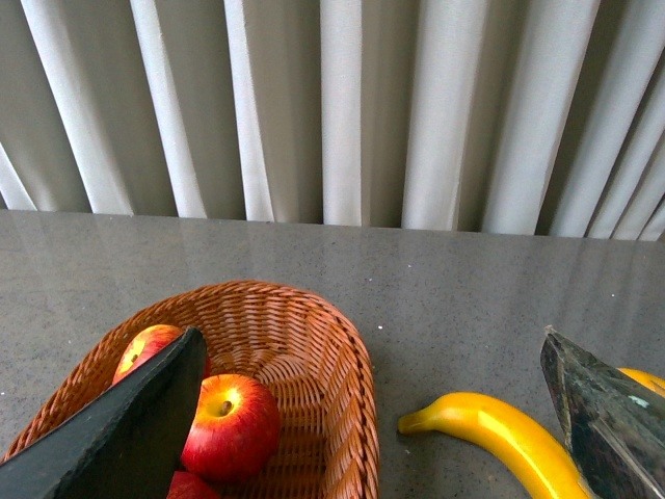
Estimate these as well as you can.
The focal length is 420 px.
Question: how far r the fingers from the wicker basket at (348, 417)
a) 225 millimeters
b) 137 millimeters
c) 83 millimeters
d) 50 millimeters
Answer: a)

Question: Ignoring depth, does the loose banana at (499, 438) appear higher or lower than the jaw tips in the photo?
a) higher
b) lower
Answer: b)

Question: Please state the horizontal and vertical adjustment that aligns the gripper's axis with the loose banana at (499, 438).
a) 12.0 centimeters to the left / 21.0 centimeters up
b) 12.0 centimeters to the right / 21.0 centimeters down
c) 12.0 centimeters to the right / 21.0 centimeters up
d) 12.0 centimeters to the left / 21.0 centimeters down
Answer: b)

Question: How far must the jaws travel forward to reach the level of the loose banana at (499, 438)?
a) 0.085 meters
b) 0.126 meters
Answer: b)

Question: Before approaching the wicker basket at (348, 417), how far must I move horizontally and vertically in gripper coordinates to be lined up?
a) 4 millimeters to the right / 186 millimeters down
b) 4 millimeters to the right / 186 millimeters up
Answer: a)

